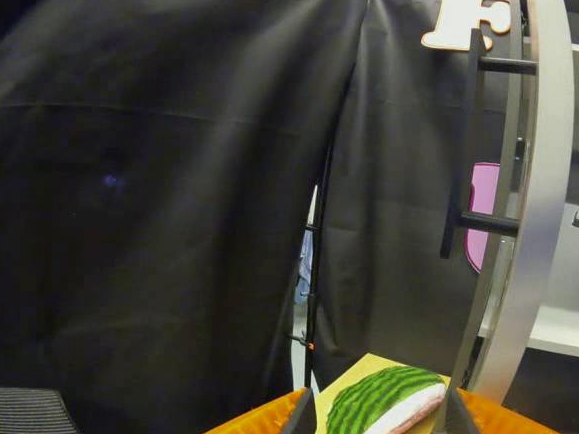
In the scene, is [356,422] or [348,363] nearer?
[356,422]

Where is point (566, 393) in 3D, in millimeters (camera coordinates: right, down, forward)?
(446, 339, 306)

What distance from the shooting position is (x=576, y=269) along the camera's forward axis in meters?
0.40

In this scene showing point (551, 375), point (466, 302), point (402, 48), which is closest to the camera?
point (551, 375)

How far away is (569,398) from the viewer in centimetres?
29.2

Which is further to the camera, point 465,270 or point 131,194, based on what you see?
point 465,270

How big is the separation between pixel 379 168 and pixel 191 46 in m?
0.50

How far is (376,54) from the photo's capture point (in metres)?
0.72

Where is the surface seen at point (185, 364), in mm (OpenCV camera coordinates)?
(-208, 285, 507)

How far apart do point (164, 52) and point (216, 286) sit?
1.502 ft

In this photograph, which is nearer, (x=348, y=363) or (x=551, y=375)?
(x=551, y=375)

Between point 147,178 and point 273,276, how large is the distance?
1.110ft

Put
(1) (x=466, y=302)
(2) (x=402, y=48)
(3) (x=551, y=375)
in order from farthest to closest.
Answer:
(2) (x=402, y=48)
(1) (x=466, y=302)
(3) (x=551, y=375)

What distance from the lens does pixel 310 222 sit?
2.379ft

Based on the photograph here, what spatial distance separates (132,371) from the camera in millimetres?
436

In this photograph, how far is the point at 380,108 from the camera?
0.70m

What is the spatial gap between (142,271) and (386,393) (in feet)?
1.41

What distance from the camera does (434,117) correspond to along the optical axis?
2.120 feet

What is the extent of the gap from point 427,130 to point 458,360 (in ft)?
1.85

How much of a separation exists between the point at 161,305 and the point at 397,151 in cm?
59.3

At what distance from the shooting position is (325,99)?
662 mm

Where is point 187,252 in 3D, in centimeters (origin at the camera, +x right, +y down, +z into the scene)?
(-17.0, 6.0, 50.7)

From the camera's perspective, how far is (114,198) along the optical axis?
0.43 m
